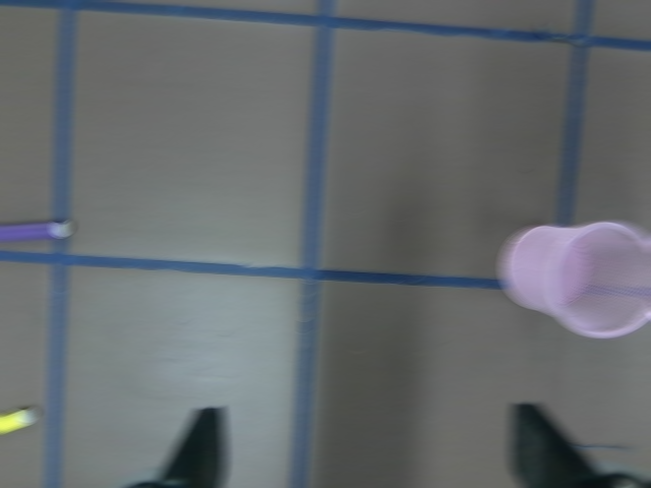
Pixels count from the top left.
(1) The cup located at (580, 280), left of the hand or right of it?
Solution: Right.
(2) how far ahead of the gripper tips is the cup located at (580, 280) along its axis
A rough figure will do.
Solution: Approximately 0.30 m.
